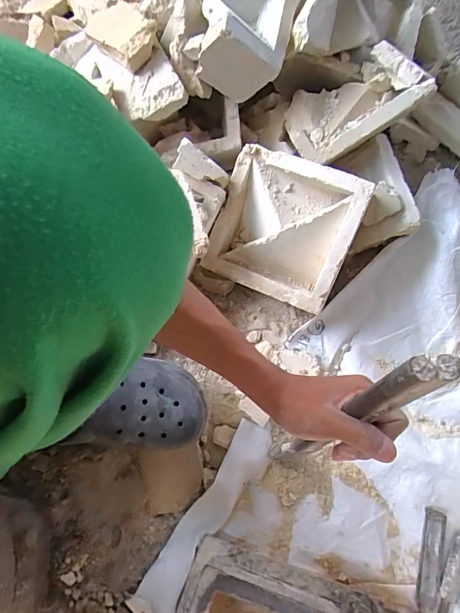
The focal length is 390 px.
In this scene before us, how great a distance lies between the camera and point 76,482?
1.865ft

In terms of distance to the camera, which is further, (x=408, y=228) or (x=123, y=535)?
(x=408, y=228)

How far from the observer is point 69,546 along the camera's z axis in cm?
54.8

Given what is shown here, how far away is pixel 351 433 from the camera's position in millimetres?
292

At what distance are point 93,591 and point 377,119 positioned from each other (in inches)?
30.58

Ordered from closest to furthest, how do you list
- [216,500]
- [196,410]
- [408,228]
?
[196,410] → [216,500] → [408,228]

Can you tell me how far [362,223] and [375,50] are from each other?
25.0cm

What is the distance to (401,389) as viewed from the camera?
0.235 meters

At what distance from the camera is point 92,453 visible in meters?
0.565

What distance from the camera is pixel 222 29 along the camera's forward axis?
0.486 m

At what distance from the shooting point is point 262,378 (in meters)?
0.348

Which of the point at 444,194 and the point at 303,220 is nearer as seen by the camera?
the point at 303,220

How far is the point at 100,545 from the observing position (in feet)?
1.786

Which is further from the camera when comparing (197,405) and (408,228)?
(408,228)

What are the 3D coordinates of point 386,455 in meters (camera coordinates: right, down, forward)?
(0.117, 0.111, 0.292)

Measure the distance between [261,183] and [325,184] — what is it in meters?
0.094

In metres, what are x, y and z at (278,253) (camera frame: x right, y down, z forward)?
(0.074, -0.080, 0.596)

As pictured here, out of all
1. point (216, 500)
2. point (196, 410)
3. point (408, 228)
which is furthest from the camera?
point (408, 228)

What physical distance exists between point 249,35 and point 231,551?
0.688 metres

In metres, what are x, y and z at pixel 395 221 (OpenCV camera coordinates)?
(0.261, -0.134, 0.615)

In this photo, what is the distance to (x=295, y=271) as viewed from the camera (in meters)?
0.612

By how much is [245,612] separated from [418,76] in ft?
2.457

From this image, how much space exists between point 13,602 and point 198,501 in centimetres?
24.9
